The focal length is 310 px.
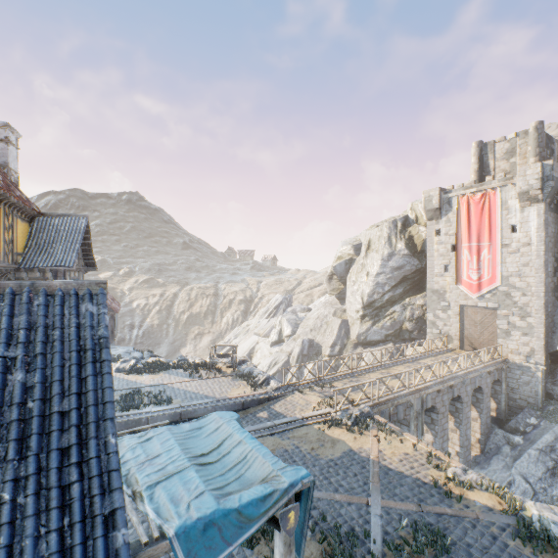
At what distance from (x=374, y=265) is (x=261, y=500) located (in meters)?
32.8

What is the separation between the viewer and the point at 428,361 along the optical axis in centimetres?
2380

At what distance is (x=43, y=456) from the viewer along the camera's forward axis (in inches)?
137

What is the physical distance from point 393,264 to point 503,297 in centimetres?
1092

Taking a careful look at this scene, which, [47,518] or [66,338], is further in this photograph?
[66,338]

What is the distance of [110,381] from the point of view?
4.20 m

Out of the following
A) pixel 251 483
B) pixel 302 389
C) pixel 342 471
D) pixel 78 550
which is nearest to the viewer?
pixel 78 550

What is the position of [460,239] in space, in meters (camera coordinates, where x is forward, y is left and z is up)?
(27.44, -15.97, 3.45)

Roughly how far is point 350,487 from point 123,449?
7.12 metres

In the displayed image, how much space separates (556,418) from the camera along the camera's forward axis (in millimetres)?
20479

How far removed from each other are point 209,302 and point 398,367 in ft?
171

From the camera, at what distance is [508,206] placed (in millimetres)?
24495

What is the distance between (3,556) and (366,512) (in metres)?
8.65

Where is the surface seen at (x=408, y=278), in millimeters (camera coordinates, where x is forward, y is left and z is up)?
(33260, -13816, 19)

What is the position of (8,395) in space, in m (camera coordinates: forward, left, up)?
(3.67, 3.15, -1.36)

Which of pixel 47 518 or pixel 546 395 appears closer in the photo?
pixel 47 518

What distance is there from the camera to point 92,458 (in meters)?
3.61

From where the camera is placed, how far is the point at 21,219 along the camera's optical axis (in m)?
15.2

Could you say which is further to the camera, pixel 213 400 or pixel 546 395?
pixel 546 395

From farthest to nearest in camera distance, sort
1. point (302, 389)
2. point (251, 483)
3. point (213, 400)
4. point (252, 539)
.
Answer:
1. point (302, 389)
2. point (213, 400)
3. point (252, 539)
4. point (251, 483)

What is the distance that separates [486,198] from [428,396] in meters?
17.4

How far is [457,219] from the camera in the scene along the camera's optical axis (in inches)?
1087

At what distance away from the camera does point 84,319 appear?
4.62 meters
